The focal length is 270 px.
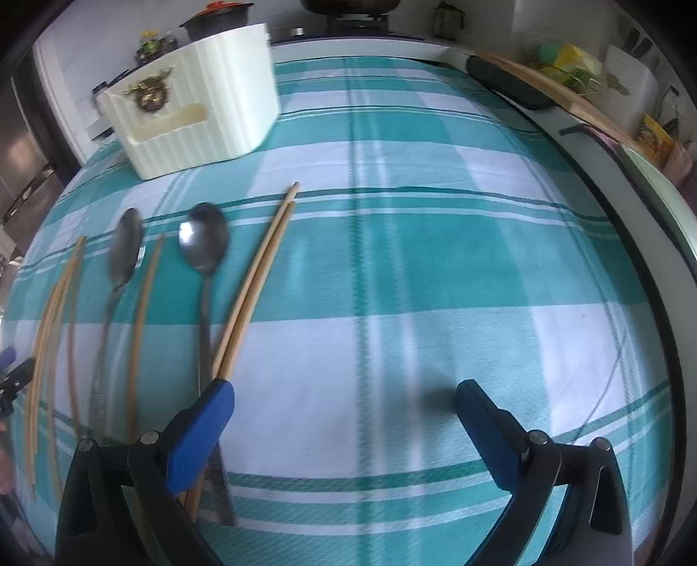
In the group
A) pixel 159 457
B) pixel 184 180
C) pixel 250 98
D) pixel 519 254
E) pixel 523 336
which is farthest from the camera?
pixel 184 180

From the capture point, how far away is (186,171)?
0.210 m

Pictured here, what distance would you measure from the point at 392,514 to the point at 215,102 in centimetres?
29.1

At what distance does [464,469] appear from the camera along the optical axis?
9.3 centimetres

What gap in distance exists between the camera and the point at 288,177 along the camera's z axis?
0.615 feet

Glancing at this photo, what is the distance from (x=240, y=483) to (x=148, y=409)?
6.6cm

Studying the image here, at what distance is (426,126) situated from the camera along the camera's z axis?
8.95 inches

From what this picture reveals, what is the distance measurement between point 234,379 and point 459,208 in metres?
0.173

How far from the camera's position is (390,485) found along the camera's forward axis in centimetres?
9.3

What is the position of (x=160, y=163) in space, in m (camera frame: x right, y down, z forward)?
(-0.187, -0.141, 0.199)

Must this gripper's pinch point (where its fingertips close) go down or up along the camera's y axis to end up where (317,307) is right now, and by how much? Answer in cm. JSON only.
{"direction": "up", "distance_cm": 3.3}

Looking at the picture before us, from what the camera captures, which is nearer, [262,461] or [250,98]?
[262,461]

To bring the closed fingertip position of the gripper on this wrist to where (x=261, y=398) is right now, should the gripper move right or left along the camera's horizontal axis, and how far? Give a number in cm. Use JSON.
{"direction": "left", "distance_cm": 3.9}

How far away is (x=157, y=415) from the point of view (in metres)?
0.107

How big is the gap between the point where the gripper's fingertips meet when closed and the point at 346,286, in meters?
0.045

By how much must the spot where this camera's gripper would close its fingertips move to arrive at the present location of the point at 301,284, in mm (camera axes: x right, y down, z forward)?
(-24, -45, 12)

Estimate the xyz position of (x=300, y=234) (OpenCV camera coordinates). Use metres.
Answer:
(-0.026, -0.041, 0.158)

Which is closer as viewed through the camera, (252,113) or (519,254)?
(519,254)

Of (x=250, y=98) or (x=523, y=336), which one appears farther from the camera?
(x=250, y=98)

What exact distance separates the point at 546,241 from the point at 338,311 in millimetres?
158

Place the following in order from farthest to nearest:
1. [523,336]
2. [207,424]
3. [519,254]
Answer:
1. [519,254]
2. [523,336]
3. [207,424]

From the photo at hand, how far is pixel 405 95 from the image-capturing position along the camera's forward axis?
27.8 cm

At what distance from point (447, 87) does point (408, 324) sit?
0.430 metres

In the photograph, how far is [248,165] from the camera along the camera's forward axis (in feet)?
0.665

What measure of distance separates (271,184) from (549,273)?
208 millimetres

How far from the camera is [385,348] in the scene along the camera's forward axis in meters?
0.123

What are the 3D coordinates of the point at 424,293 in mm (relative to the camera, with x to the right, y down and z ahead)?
(42, -4, 135)
